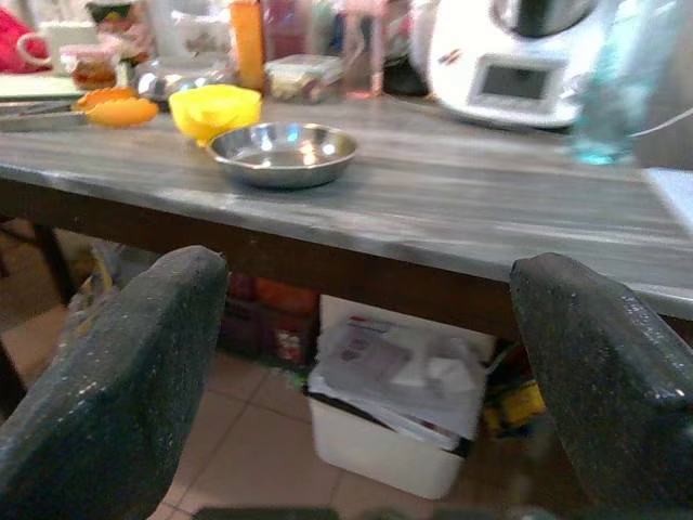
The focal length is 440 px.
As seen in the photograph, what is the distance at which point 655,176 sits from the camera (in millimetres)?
507

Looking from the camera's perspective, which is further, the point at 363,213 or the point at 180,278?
the point at 363,213

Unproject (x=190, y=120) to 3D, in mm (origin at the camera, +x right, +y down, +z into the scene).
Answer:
(-173, -146, 485)

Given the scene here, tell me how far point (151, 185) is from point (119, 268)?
2.346 feet

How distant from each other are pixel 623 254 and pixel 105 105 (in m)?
0.61

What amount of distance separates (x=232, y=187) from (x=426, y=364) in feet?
1.85

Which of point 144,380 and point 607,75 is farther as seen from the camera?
point 607,75

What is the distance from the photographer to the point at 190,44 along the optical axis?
949 mm

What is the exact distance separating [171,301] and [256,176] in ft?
1.12

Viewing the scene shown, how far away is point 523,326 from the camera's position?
0.324 ft

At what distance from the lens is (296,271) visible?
1.336 ft

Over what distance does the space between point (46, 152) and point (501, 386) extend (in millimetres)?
869

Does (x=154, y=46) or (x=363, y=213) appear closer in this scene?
(x=363, y=213)

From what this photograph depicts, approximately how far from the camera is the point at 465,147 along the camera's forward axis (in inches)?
22.00

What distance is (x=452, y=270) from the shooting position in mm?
338

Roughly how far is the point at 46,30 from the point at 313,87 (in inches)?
18.70

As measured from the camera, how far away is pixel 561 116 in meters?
0.60

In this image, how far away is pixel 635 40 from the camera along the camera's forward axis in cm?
47.0

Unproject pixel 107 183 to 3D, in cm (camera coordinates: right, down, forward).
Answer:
(-22.8, -6.7, 42.0)

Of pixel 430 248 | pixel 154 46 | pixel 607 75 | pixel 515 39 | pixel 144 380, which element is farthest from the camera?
pixel 154 46

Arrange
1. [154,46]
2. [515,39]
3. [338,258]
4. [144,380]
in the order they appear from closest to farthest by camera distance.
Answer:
[144,380] → [338,258] → [515,39] → [154,46]

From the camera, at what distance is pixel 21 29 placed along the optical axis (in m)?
0.81

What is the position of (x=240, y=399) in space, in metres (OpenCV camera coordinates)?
(-0.259, 0.357, 1.078)
